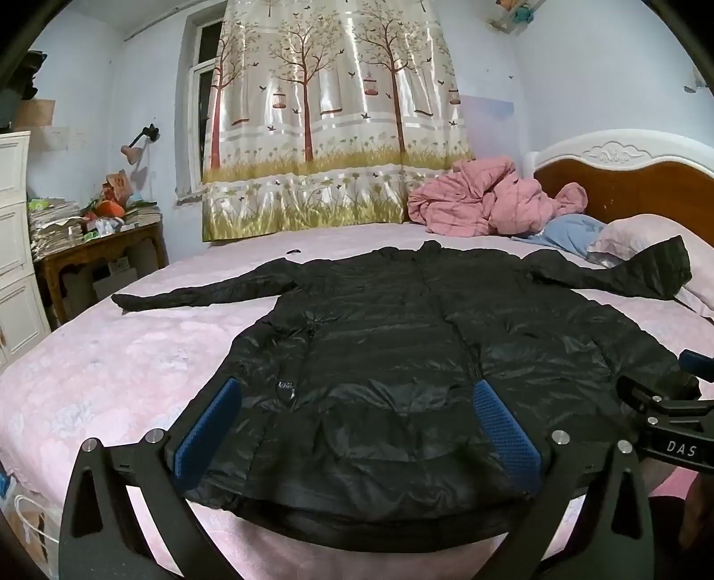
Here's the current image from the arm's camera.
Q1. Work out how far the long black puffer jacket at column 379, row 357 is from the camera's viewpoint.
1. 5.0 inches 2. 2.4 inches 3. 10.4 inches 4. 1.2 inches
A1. 3. 10.4 inches

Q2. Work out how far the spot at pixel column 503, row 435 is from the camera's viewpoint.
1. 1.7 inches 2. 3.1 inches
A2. 2. 3.1 inches

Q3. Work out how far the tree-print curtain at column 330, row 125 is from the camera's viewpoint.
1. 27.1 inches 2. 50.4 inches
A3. 2. 50.4 inches

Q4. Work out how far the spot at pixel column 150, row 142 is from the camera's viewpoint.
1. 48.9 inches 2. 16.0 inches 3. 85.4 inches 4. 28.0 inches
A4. 1. 48.9 inches

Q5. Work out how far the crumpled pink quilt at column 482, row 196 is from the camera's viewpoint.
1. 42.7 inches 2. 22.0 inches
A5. 1. 42.7 inches

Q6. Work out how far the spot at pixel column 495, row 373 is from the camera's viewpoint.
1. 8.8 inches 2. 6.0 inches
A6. 1. 8.8 inches

